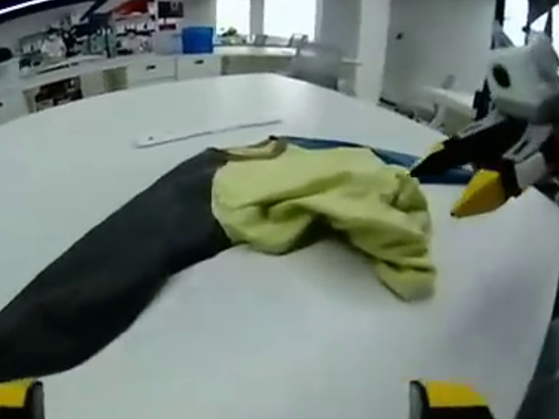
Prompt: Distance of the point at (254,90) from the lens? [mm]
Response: It's about 912 millimeters away.

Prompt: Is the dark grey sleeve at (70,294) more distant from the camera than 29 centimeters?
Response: no

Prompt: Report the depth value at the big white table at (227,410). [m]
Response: The big white table at (227,410) sits about 0.152 meters away.

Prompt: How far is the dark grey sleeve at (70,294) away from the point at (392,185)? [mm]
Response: Roughly 307 millimeters.

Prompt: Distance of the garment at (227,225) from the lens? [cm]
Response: I'd say 28.8 centimeters.

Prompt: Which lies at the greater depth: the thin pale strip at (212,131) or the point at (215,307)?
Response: The thin pale strip at (212,131) is more distant.

